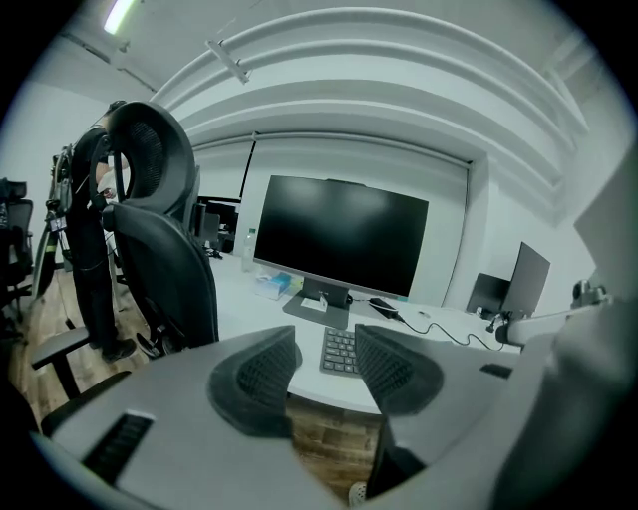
What's the distance from my viewpoint to the spot at pixel (x=338, y=218)? (in millimetres)
Answer: 457 mm, roughly.
Tell me: the spot at pixel (x=444, y=250) or the keyboard near (x=341, y=349), which is nearer the camera?
Answer: The keyboard near (x=341, y=349) is in front.
Am I right that the spot at pixel (x=348, y=344) is closer to the camera than the spot at pixel (x=377, y=127), or not?
Answer: Yep
The spot at pixel (x=412, y=320) is how far from the camera? (in millimetres)
Answer: The spot at pixel (x=412, y=320) sits about 541 mm away.
Checking: how far is the spot at pixel (x=412, y=320) from the keyboard near (x=341, y=349)? (in millimetres)
Answer: It comes to 404 mm.
Looking at this photo, what's the depth of the spot at pixel (x=450, y=293)? (in millimetres)
Answer: Looks like 868 mm.
So how far away from us is the spot at pixel (x=302, y=186) in this picture? (in millimetres)
Answer: Maybe 476 mm.
